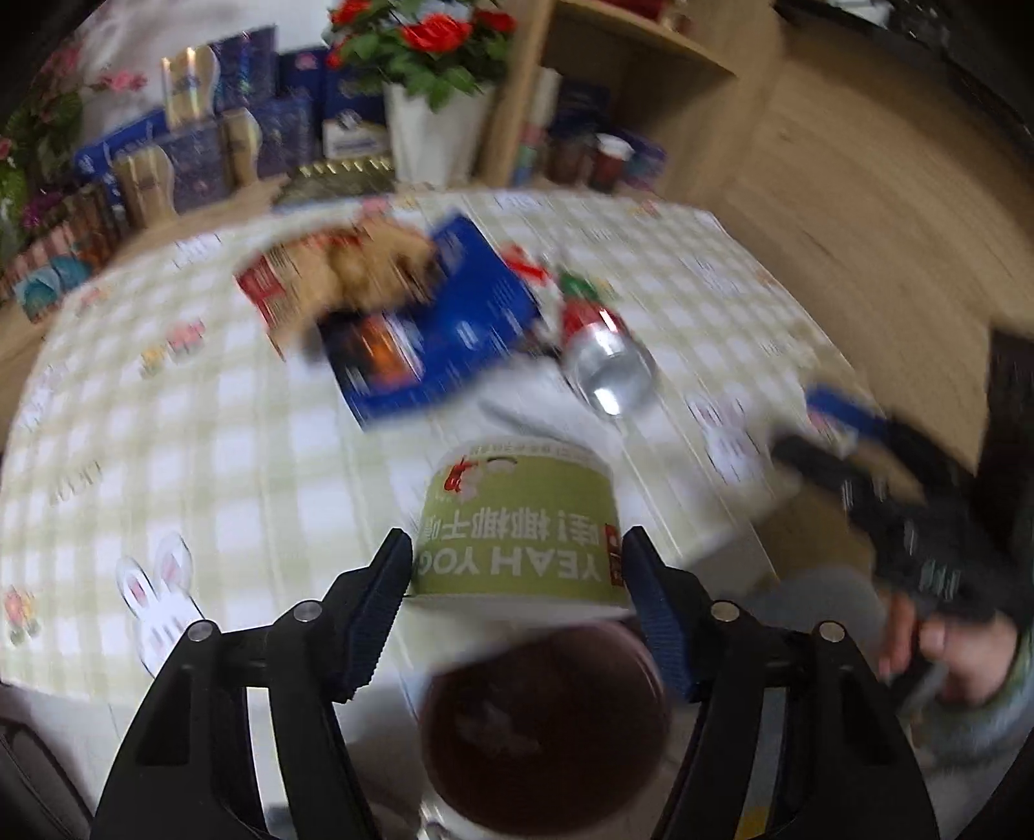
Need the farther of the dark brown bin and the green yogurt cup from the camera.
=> The dark brown bin.
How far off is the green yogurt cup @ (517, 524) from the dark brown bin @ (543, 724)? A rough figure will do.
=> 462 millimeters.
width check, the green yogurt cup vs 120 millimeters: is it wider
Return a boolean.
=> False
